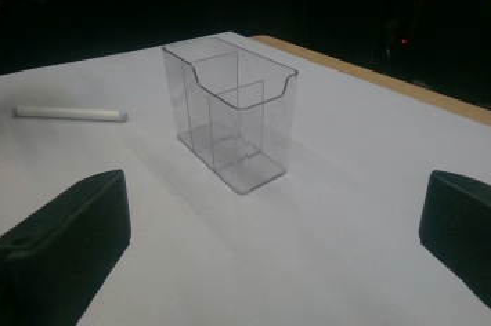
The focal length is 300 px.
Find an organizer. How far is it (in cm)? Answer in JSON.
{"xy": [233, 87], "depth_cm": 30.3}
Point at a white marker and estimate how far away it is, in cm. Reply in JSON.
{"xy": [22, 111], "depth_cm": 37.4}
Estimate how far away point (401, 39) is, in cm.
187.1
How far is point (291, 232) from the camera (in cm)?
23.6
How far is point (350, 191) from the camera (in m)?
0.275
